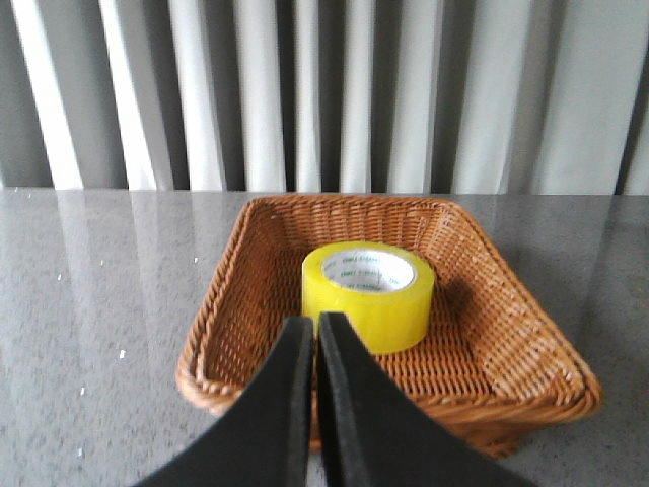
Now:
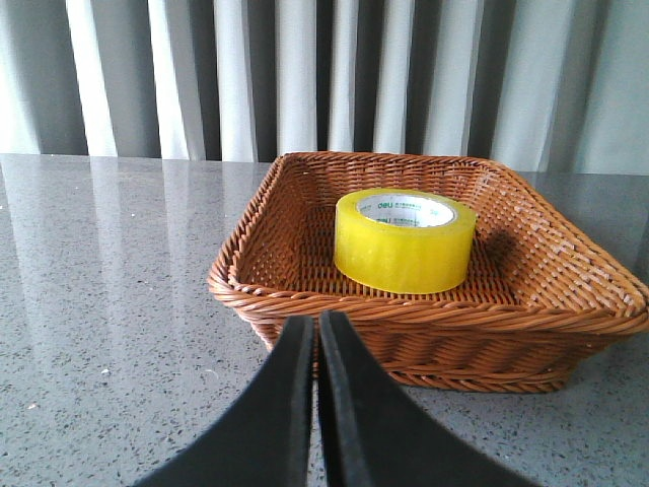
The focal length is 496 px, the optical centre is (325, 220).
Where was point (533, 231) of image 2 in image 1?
[488, 287]
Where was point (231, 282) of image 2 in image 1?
[199, 379]
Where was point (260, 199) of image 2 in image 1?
[227, 264]
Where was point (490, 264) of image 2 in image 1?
[449, 313]
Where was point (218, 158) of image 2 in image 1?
[186, 186]
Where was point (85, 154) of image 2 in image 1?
[50, 186]
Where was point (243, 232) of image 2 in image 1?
[211, 310]
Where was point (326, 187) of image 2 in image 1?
[293, 229]
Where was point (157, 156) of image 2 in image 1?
[124, 185]
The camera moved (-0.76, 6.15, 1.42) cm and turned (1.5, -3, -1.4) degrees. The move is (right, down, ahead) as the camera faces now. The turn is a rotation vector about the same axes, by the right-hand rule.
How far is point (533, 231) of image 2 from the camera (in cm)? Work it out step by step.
In image 1: (488, 287)
Lens distortion: small
Corrected for the turn = (488, 287) rotated by (-1.5, 3, 1.4) degrees = (516, 306)
Disparity in y = 306 - 231 = 75 px
Pixels from centre = 306 - 220 = 86 px
Depth = (focal length · move down - pixels from centre · move ahead) / disparity = (496 · 6.15 - 86 · 1.42) / 75 = (3050.4 - 122.12) / 75 = 2928.28 / 75 = 39.0 cm
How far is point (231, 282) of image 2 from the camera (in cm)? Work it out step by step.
In image 1: (199, 379)
Lens distortion: small
Corrected for the turn = (199, 379) rotated by (-1.5, 3, 1.4) degrees = (221, 389)
Disparity in y = 389 - 282 = 107 px
Pixels from centre = 389 - 220 = 169 px
Depth = (focal length · move down - pixels from centre · move ahead) / disparity = (496 · 6.15 - 169 · 1.42) / 107 = (3050.4 - 239.98) / 107 = 2810.42 / 107 = 26.3 cm
